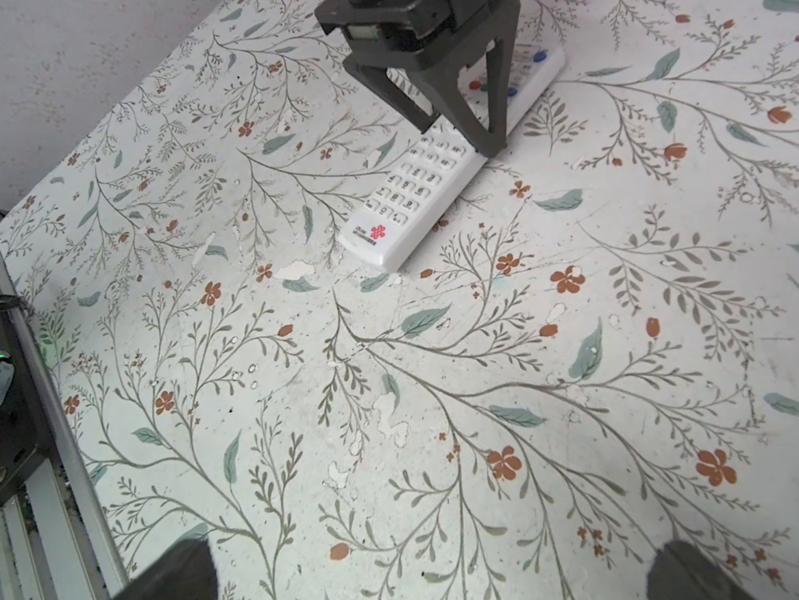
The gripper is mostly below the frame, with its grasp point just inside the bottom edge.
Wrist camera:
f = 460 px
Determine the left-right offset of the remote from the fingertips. left 2.6 cm
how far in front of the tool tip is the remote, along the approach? 21.3 cm
